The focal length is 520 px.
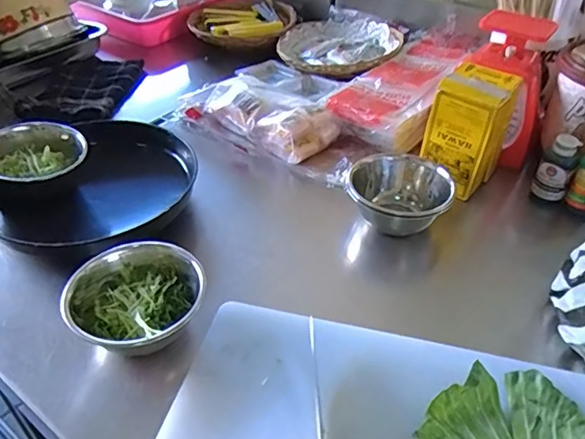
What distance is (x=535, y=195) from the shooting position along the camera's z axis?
0.61 meters

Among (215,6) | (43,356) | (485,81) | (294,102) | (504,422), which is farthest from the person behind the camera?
(215,6)

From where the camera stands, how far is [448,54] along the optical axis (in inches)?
31.31

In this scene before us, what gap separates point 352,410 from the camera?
1.244 ft

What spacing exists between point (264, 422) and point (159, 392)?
125mm

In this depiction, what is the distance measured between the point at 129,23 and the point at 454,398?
0.86 metres

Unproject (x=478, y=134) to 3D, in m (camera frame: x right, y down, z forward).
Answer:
(0.196, -0.090, 0.549)

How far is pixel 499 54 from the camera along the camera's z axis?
0.64m

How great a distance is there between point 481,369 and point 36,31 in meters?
0.78

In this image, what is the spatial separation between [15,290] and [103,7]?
0.70 metres

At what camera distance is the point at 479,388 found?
0.39 meters

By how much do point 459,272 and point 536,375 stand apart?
13.55 inches

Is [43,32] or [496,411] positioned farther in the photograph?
[43,32]

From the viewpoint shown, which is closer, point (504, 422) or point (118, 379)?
point (504, 422)

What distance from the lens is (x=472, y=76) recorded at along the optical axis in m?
0.57

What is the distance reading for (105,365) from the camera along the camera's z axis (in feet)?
1.44

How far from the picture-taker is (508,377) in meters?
0.40

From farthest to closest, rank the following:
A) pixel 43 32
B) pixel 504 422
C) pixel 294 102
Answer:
pixel 43 32
pixel 294 102
pixel 504 422

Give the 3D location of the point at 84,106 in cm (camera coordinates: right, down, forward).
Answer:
(-29.4, -15.9, 73.3)

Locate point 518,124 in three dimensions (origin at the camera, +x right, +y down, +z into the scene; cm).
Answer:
(27.1, -11.4, 62.5)

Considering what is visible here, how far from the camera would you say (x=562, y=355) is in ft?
1.47

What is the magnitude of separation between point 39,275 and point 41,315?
0.165 ft

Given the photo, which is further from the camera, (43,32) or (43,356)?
(43,32)
